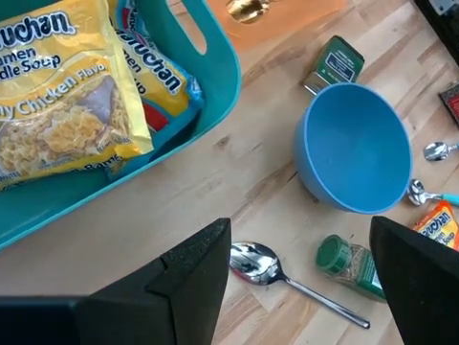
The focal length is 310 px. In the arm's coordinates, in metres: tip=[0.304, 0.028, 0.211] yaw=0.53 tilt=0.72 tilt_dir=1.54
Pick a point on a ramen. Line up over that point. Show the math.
Ramen: at (48, 105)
Where the gripper would land: (188, 244)
Error right in the image ≈ -0.119 m
Error up in the image ≈ 0.096 m
Image right, in the arm's axes = (cos(yaw), sin(yaw)) = (cos(0.53), sin(0.53)) = (0.863, 0.506)
Image up, in the arm's axes = (-sin(yaw), cos(yaw)) = (-0.506, 0.863)
Move = error right × image right + error up × image up = -0.119 × (0.863, 0.506) + 0.096 × (-0.506, 0.863) = (-0.151, 0.023) m
New position = tip + move = (0.304, 0.028) + (-0.151, 0.023) = (0.153, 0.051) m
Length of the move = √((-0.151)² + 0.023²) = 0.153 m
Lined up to begin with (within 0.02 m)? 0.153 ≥ 0.02, so no
